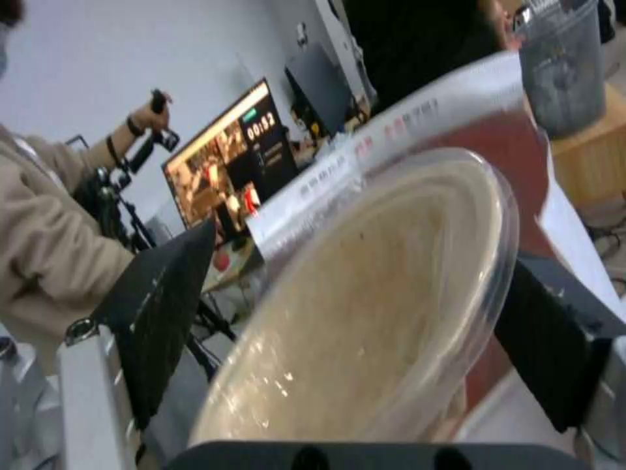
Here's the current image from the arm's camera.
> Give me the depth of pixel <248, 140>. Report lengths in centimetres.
Estimated at 120.6 centimetres.
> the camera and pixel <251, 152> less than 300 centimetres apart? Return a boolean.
true
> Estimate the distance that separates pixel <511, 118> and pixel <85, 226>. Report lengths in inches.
Just about 34.0 inches.
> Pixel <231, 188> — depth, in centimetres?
Roughly 129.1 centimetres.
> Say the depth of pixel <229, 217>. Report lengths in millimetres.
Somewhere near 1329 millimetres.
